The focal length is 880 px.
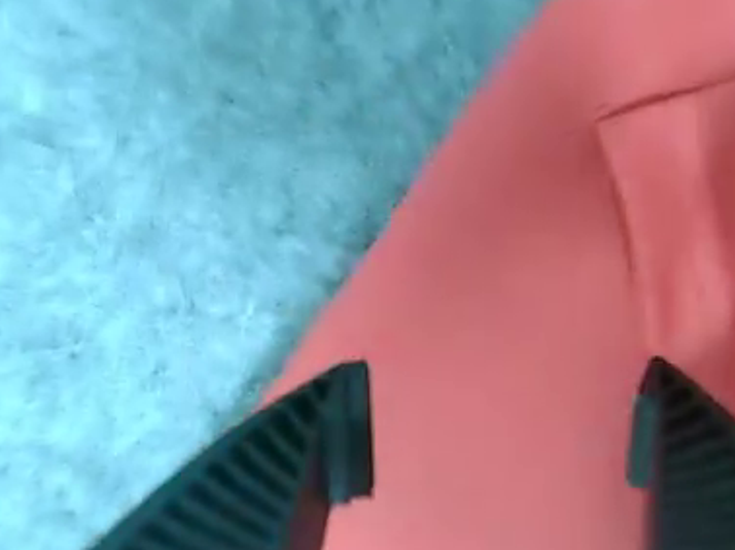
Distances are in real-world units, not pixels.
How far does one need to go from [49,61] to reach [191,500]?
0.101 meters

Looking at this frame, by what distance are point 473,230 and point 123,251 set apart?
70mm

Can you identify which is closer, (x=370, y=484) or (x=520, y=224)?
(x=370, y=484)

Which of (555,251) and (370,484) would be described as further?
(555,251)

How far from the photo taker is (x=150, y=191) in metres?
0.173

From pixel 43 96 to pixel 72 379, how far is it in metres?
0.058

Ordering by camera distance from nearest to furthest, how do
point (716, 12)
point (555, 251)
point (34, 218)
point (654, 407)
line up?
1. point (654, 407)
2. point (716, 12)
3. point (555, 251)
4. point (34, 218)

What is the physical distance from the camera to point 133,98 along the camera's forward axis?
168 millimetres

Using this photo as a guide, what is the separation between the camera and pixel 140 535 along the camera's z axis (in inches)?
3.80

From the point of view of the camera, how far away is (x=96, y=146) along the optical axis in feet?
0.564

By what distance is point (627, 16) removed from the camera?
13.7 centimetres

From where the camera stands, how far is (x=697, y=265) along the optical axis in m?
0.141

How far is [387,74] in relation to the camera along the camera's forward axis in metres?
0.160

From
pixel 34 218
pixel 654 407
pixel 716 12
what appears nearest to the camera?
pixel 654 407

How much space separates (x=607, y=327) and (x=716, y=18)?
0.186ft

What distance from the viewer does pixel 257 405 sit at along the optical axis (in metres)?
0.184

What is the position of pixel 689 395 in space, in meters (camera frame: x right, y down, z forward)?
(0.042, 0.016, 0.113)

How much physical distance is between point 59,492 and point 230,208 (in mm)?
76

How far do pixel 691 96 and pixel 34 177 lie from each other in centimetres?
12.3

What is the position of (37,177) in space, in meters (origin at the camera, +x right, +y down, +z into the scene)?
(-0.064, -0.019, 0.176)

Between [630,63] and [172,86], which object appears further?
[172,86]

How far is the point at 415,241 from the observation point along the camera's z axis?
0.168 meters

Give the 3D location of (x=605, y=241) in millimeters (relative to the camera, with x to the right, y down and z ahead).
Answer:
(40, -6, 146)
